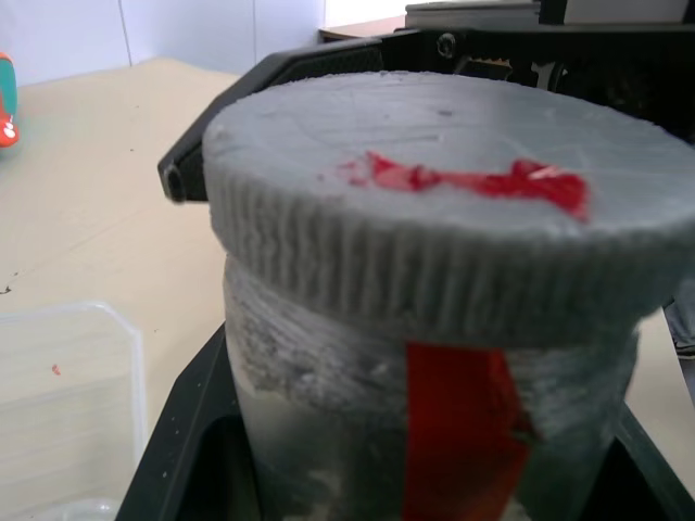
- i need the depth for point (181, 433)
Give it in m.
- 0.060 m
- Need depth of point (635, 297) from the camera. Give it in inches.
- 2.1 in
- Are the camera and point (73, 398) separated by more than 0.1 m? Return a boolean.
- true
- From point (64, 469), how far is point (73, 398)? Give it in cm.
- 3.8 cm
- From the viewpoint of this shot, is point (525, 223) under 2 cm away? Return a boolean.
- false
